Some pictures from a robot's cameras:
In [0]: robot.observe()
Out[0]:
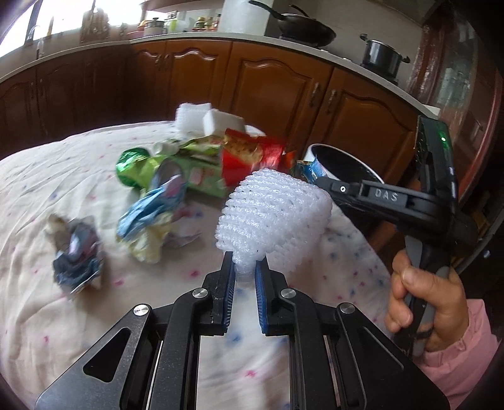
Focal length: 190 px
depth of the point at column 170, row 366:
37 millimeters.
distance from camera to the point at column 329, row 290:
173 millimeters.
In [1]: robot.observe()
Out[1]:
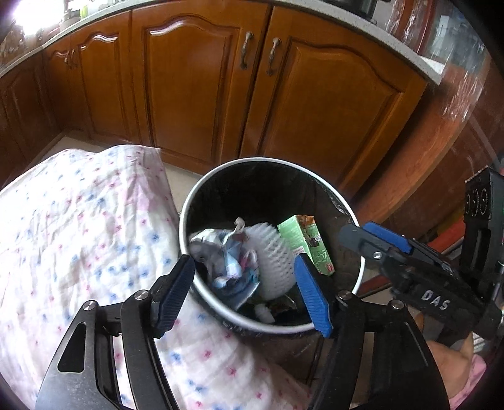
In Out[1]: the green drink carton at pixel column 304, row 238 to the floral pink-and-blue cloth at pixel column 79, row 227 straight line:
262 millimeters.
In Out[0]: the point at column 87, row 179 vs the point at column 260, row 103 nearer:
The point at column 87, row 179.
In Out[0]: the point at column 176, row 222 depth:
159 millimeters.
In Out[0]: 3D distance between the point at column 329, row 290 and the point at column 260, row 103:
794 millimeters.
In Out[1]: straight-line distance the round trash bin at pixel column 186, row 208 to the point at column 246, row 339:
134 millimeters.
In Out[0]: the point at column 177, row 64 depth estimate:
801 millimeters.
